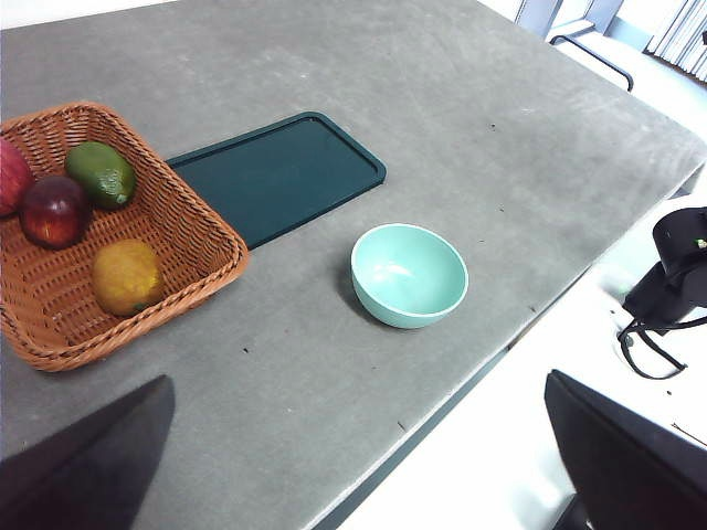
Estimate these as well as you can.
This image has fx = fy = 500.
(1) To grab the dark purple fruit near (54, 211), do I steer left or right?
Solution: Left.
(2) remaining fingertip advance to the wicker basket near (189, 215)?
Solution: 371 millimeters.
(3) Looking at the gripper, is the orange fruit near (127, 277) off to its left or its right?
Solution: Left.
(4) Does reaching the mint-teal bowl near (409, 277) mean moving the hand left or right?
Solution: Right.
